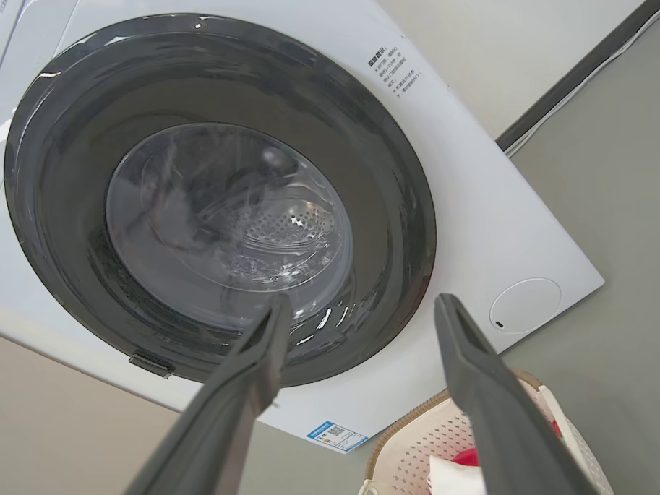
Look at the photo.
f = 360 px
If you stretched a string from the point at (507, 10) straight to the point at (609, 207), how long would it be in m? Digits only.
0.42
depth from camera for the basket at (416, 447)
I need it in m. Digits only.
0.51
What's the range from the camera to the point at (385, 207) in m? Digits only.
0.38
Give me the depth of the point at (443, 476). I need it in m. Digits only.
0.45
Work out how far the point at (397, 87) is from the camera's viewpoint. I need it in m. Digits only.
0.34
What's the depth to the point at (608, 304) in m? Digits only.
0.48
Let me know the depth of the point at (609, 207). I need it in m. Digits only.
0.56
